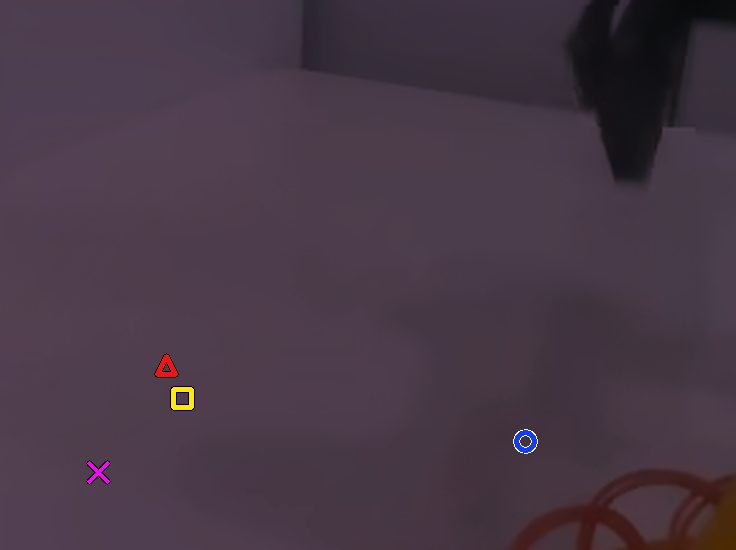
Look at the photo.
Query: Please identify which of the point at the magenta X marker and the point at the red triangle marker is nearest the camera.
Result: the point at the magenta X marker
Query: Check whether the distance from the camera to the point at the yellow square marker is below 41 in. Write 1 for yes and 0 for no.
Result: 1
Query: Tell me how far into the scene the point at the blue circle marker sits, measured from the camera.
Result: 19.8 in
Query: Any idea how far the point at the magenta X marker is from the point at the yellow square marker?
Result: 2.3 in
